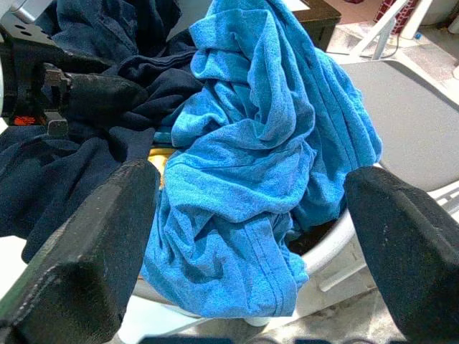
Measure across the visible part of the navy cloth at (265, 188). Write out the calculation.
Real size ≈ 20.2 cm
Opposite edges: (240, 316), (299, 23)
Size in pixels = √((299 − 240)² + (316 − 23)²) = 299 px
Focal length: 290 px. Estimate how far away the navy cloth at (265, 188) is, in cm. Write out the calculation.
Distance from the camera = focal length × real size / size in pixels = 290 × 20.2 / 299 = 19.6 cm
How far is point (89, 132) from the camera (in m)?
0.226
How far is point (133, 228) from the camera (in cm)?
7.9
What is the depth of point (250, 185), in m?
0.198
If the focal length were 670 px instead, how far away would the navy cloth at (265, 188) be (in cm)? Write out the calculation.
Distance from the camera = focal length × real size / size in pixels = 670 × 20.2 / 299 = 45.3 cm
